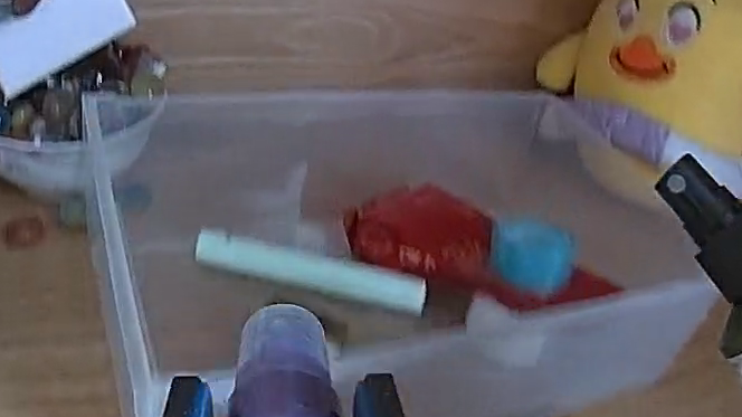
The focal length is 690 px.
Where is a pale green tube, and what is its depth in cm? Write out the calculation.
Position in the image: (308, 271)
Opposite edges: (196, 245), (424, 298)
Span in pixels = sqrt((424 - 196)^2 + (298 - 245)^2) = 234 px
Real span: about 10.7 cm
Depth = focal length * real span / span in pixels = 690 * 10.7 / 234 = 31.6 cm
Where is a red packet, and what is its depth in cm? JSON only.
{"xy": [415, 224], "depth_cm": 32.6}
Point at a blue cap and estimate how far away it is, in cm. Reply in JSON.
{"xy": [529, 248], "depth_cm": 29.0}
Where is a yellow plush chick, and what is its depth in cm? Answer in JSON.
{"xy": [688, 62], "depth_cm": 35.2}
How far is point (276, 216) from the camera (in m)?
0.356
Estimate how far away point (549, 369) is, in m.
0.243
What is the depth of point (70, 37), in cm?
30.3
